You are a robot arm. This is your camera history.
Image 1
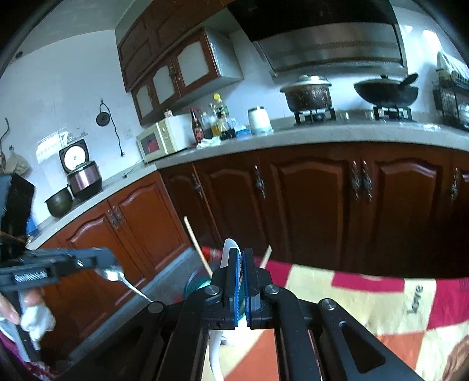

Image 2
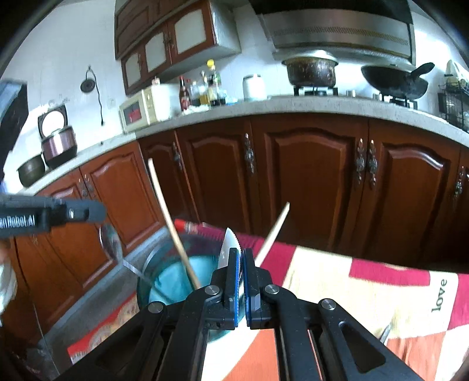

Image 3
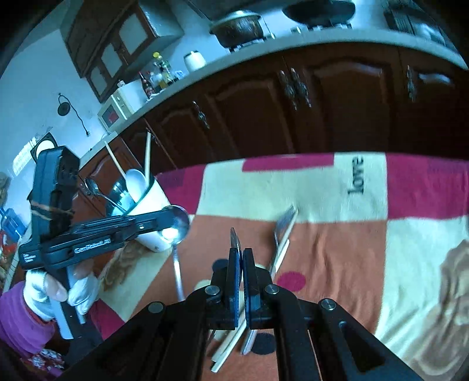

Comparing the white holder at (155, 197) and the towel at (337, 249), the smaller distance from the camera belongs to the towel.
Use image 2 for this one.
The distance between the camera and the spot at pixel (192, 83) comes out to 3 feet.
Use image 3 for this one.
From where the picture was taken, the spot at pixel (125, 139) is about 4 feet away.
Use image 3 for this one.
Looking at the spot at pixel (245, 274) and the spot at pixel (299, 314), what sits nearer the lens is the spot at pixel (299, 314).
